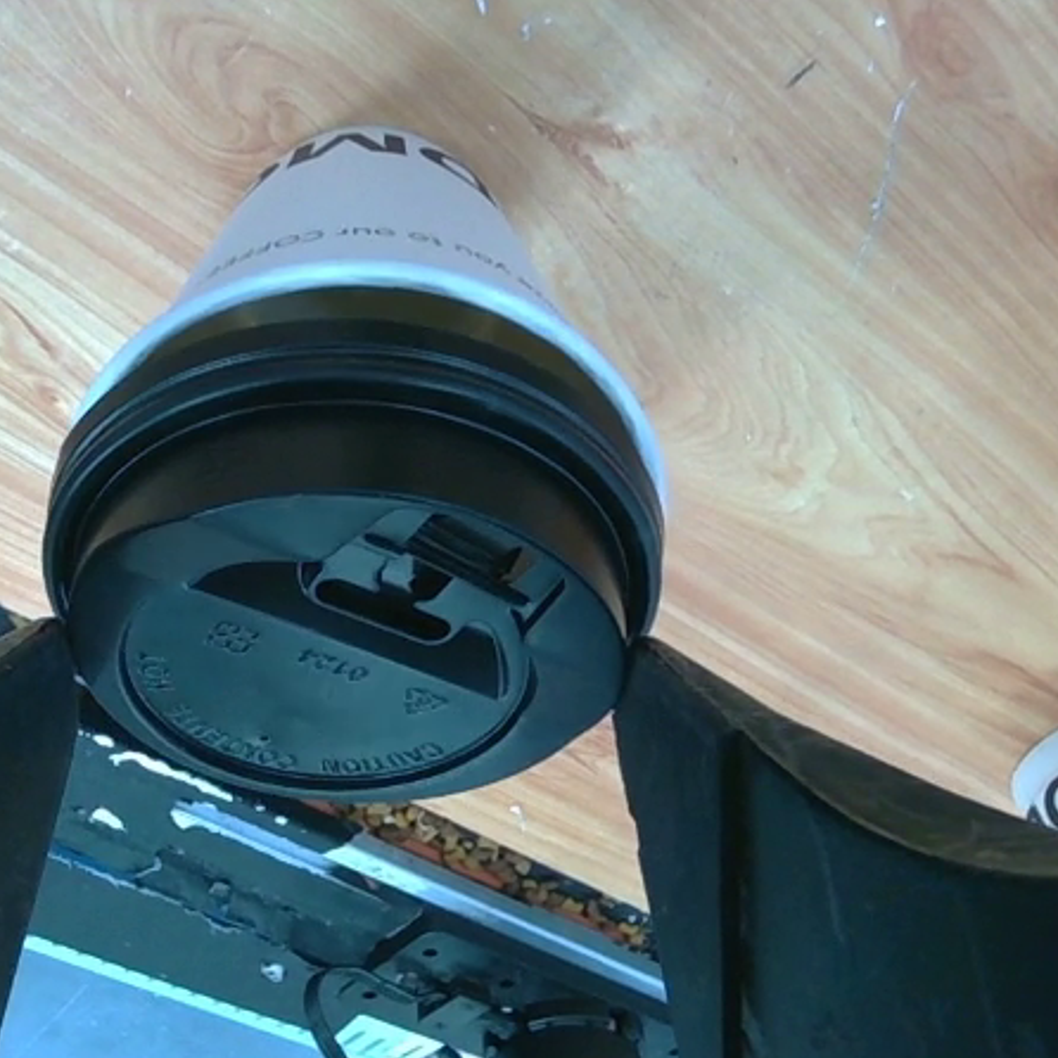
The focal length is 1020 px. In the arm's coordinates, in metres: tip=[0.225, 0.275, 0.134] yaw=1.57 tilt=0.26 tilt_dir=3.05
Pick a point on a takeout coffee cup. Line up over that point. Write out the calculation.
Takeout coffee cup: at (349, 572)
Spot straight below the gripper: (343, 641)
Error right in the image ~ 0.002 m
Error up in the image ~ 0.020 m
Image right, in the arm's axes = (cos(yaw), sin(yaw)) = (cos(1.57), sin(1.57)) = (0.001, 1.000)
Image up, in the arm's axes = (-sin(yaw), cos(yaw)) = (-1.000, 0.001)
Move = error right * image right + error up * image up = 0.002 * (0.001, 1.000) + 0.020 * (-1.000, 0.001) = (-0.020, 0.002) m
Target = tip + move = (0.225, 0.275) + (-0.020, 0.002) = (0.205, 0.277) m
Distance to move = sqrt((-0.020)**2 + 0.002**2) = 0.02010 m
Lined up before the move (within 0.02 m)? 0.02010 >= 0.02, so no
